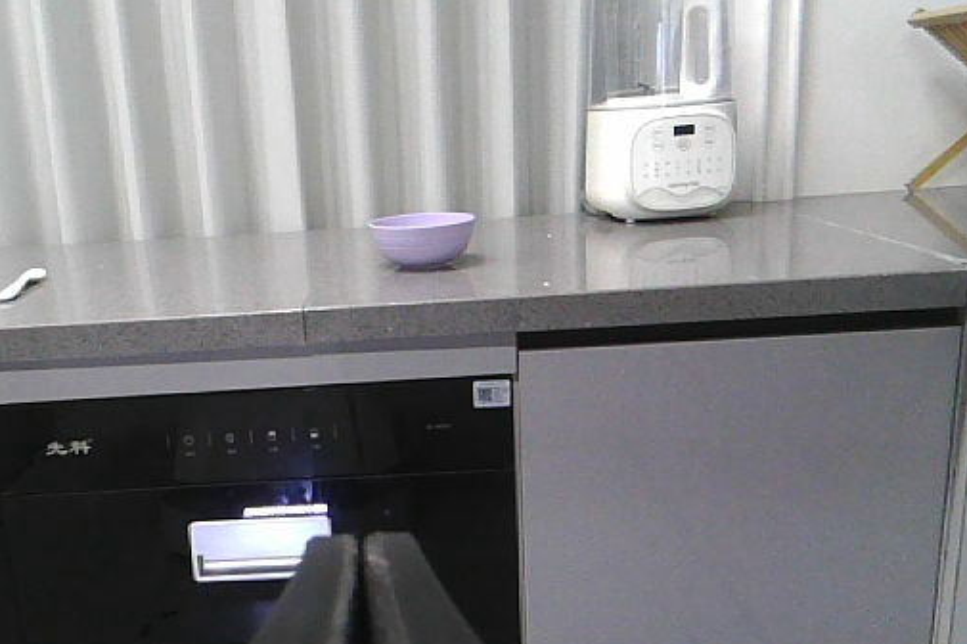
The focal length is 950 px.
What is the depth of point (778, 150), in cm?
152.1
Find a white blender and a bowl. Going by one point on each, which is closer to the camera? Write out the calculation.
White blender: at (659, 127), depth ≈ 133.6 cm
Bowl: at (426, 238), depth ≈ 112.3 cm
Compare the depths: 112.3 < 133.6
Answer: bowl
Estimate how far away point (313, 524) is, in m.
1.07
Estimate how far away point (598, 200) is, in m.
1.45
